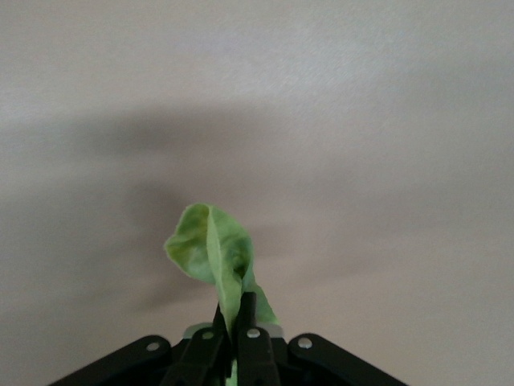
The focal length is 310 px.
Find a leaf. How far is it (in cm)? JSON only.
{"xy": [210, 245], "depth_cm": 13.4}
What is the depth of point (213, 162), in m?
0.229
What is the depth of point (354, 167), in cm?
23.6
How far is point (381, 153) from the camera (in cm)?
23.4
